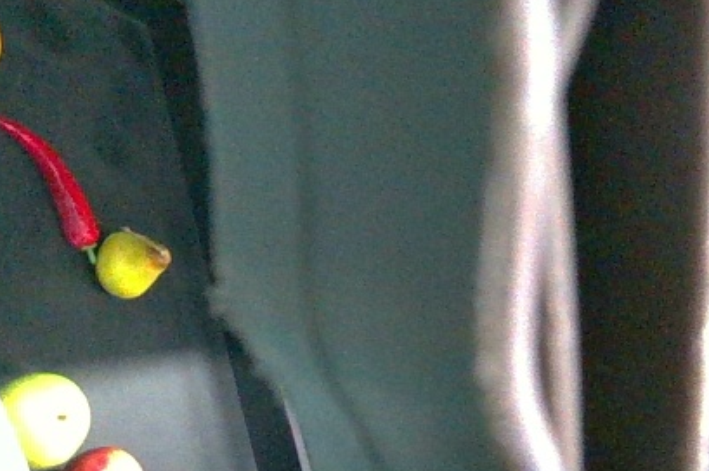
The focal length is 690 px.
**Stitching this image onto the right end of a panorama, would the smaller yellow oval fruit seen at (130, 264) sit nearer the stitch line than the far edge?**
Yes

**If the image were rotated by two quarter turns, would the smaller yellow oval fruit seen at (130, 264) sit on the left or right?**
Right

